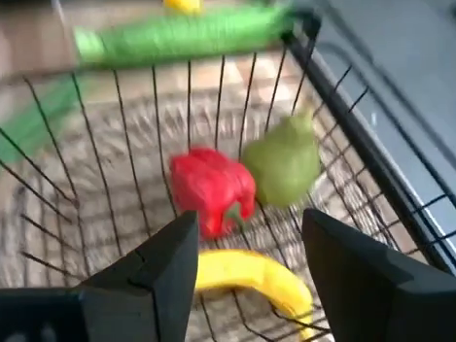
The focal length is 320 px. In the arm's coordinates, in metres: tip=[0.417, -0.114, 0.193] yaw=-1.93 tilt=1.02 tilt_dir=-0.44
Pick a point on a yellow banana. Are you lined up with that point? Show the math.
Yellow banana: pixel (255, 278)
Where the gripper would land if it went straight down: (207, 324)
Error right in the image ~ 0.025 m
Error up in the image ~ 0.018 m
Image right, in the arm's axes = (cos(yaw), sin(yaw)) = (cos(-1.93), sin(-1.93)) = (-0.352, -0.936)
Image up, in the arm's axes = (-sin(yaw), cos(yaw)) = (0.936, -0.352)
Move = error right * image right + error up * image up = 0.025 * (-0.352, -0.936) + 0.018 * (0.936, -0.352) = (0.008, -0.030) m
Goal = tip + move = (0.417, -0.114) + (0.008, -0.030) = (0.425, -0.144) m
Distance to move = sqrt(0.008**2 + (-0.030)**2) = 0.031 m
Lined up (within 0.02 m)? 0.031 >= 0.02, so no
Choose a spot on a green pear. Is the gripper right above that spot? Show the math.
Green pear: pixel (286, 166)
Where the gripper would land if it went straight down: (207, 324)
Error right in the image ~ 0.059 m
Error up in the image ~ 0.119 m
Image right, in the arm's axes = (cos(yaw), sin(yaw)) = (cos(-1.93), sin(-1.93)) = (-0.352, -0.936)
Image up, in the arm's axes = (-sin(yaw), cos(yaw)) = (0.936, -0.352)
Move = error right * image right + error up * image up = 0.059 * (-0.352, -0.936) + 0.119 * (0.936, -0.352) = (0.091, -0.097) m
Goal = tip + move = (0.417, -0.114) + (0.091, -0.097) = (0.508, -0.211) m
Distance to move = sqrt(0.091**2 + (-0.097)**2) = 0.133 m
Lined up (within 0.02 m)? 0.133 >= 0.02, so no
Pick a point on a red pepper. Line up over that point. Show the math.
Red pepper: pixel (212, 187)
Where the gripper would land if it went straight down: (207, 324)
Error right in the image ~ -0.005 m
Error up in the image ~ 0.093 m
Image right, in the arm's axes = (cos(yaw), sin(yaw)) = (cos(-1.93), sin(-1.93)) = (-0.352, -0.936)
Image up, in the arm's axes = (-sin(yaw), cos(yaw)) = (0.936, -0.352)
Move = error right * image right + error up * image up = -0.005 * (-0.352, -0.936) + 0.093 * (0.936, -0.352) = (0.089, -0.028) m
Goal = tip + move = (0.417, -0.114) + (0.089, -0.028) = (0.506, -0.142) m
Distance to move = sqrt(0.089**2 + (-0.028)**2) = 0.093 m
Lined up before moving (within 0.02 m)? 0.093 >= 0.02, so no
